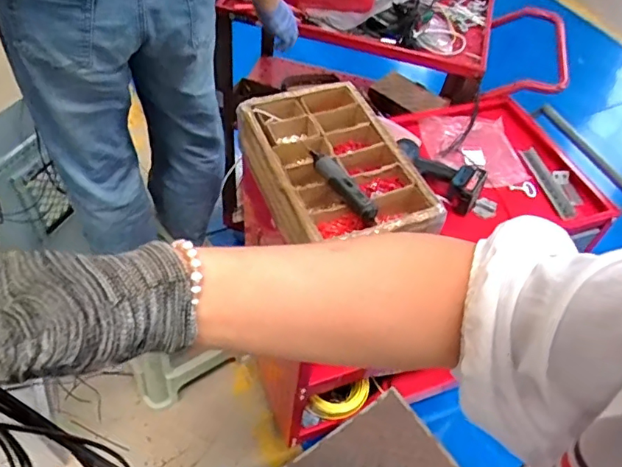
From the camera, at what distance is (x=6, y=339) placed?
0.192 metres

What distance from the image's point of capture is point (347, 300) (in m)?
0.291

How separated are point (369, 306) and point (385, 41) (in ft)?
3.677

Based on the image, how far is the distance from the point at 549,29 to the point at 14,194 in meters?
1.635

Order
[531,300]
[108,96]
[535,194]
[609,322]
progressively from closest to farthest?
[609,322], [531,300], [108,96], [535,194]

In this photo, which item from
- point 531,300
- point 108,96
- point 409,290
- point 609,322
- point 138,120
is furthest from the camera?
point 138,120

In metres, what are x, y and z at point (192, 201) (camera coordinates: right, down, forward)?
(-0.290, -0.078, 1.275)

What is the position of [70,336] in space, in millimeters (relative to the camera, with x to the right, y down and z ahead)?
(-96, 41, 208)

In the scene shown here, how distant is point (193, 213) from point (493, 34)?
1.120 meters

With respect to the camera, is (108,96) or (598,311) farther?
(108,96)

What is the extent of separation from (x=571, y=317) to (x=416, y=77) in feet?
4.992

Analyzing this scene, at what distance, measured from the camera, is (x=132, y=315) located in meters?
0.231

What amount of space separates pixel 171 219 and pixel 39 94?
510mm

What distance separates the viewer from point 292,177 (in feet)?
3.204

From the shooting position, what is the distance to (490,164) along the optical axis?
4.001ft

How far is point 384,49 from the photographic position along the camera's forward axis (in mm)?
1255

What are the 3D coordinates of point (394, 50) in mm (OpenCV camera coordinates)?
(204, -445, 1266)

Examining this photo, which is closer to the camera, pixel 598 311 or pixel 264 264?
pixel 598 311

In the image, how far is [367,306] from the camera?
0.965ft

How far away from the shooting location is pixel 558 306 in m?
0.254

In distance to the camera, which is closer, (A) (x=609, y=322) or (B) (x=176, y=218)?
(A) (x=609, y=322)

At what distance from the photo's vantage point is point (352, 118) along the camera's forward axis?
1077 millimetres

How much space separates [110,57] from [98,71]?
0.035 m
